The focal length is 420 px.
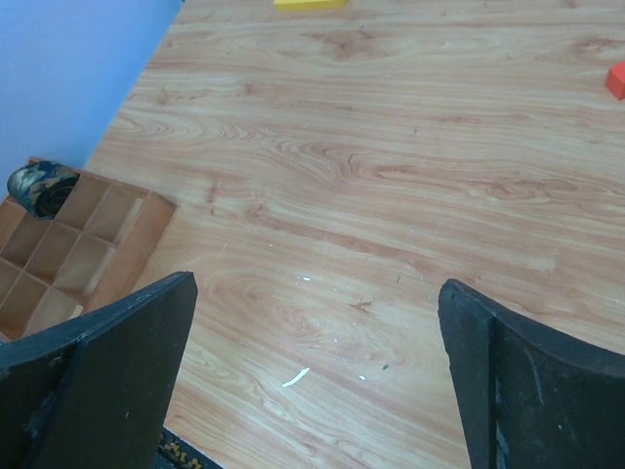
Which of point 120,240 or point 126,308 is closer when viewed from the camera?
point 126,308

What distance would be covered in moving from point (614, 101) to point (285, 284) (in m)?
0.40

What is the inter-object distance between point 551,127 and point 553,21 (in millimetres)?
148

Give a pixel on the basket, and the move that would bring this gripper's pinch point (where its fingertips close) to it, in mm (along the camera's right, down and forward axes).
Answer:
[63, 248], offset (-370, 4, 486)

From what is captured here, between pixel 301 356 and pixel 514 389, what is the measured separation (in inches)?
14.71

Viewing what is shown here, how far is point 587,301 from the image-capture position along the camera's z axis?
34.8 cm

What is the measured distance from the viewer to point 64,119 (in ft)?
2.55

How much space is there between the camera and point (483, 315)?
0.334ft

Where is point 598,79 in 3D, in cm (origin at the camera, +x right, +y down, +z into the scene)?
(29.9, -16.2, 42.1)

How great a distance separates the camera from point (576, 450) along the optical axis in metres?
0.06

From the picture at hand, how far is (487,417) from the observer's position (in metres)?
0.10

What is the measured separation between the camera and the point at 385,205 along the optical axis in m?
0.47

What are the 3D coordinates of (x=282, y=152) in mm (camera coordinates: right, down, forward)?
(-40, -110, 569)

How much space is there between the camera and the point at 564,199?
1.276 ft

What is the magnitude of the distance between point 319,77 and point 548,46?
292 mm

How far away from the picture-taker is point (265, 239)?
523 mm

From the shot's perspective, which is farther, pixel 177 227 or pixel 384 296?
pixel 177 227
